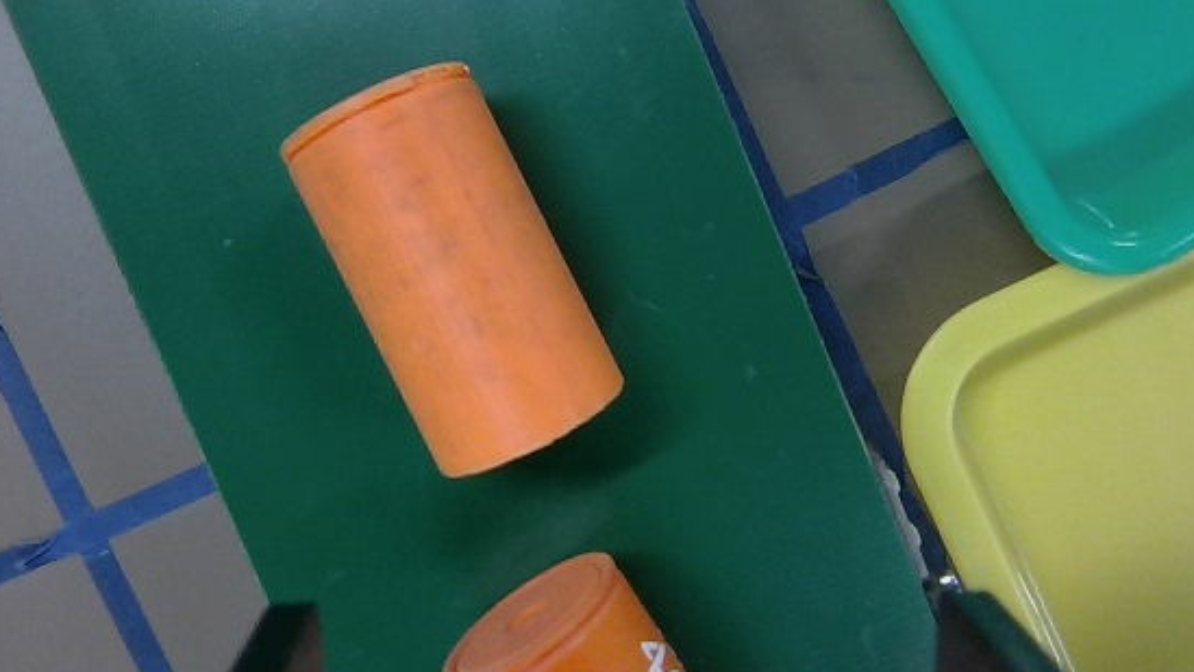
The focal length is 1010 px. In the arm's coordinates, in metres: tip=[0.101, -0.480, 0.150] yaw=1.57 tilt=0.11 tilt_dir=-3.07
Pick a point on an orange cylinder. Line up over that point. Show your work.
Orange cylinder: at (416, 192)
Going straight down, the gripper lands at: (602, 496)
Error right in the picture ≈ -0.039 m
Error up in the picture ≈ 0.072 m
Picture right, in the arm's axes = (cos(yaw), sin(yaw)) = (cos(1.57), sin(1.57)) = (0.001, 1.000)
Picture up, in the arm's axes = (-sin(yaw), cos(yaw)) = (-1.000, 0.001)
Move = error right × picture right + error up × picture up = -0.039 × (0.001, 1.000) + 0.072 × (-1.000, 0.001) = (-0.072, -0.039) m
New position = tip + move = (0.101, -0.480) + (-0.072, -0.039) = (0.029, -0.519) m
Distance to move = √((-0.072)² + (-0.039)²) = 0.082 m
Lined up before the move (within 0.02 m)? 0.082 ≥ 0.02, so no
